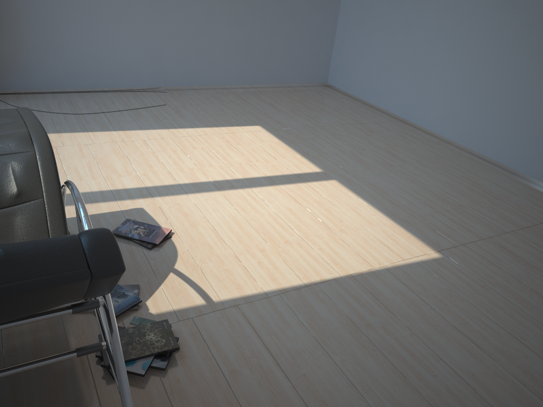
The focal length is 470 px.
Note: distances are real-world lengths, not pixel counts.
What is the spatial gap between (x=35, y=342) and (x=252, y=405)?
1.00 metres

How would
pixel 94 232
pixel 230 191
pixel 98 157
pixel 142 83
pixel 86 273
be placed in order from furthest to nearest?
pixel 142 83
pixel 98 157
pixel 230 191
pixel 94 232
pixel 86 273

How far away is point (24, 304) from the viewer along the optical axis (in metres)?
1.14

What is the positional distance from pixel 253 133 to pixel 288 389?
3183 mm

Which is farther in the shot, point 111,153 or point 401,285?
point 111,153

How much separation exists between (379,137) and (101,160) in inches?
115

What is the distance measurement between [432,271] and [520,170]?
2.29 metres

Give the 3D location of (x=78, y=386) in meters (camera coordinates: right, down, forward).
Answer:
(-0.78, 0.74, 1.90)

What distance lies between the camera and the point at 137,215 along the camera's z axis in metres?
3.12

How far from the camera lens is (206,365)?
2.07m

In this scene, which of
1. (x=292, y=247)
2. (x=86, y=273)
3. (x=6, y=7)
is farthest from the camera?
(x=6, y=7)

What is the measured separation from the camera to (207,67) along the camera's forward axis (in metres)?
5.98

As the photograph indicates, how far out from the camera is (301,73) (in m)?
6.71

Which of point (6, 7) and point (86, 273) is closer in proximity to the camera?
point (86, 273)

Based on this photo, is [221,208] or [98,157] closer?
[221,208]

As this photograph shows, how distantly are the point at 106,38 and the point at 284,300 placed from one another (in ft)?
13.4

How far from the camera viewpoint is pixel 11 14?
4723mm

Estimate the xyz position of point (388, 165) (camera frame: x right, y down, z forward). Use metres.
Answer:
(1.11, -0.36, 4.44)

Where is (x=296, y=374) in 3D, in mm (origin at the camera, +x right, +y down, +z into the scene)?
(109, 759, 2080)

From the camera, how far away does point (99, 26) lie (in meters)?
5.16

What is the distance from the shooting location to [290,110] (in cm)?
568

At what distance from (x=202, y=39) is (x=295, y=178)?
2.79 metres

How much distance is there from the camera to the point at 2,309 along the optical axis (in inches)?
43.9
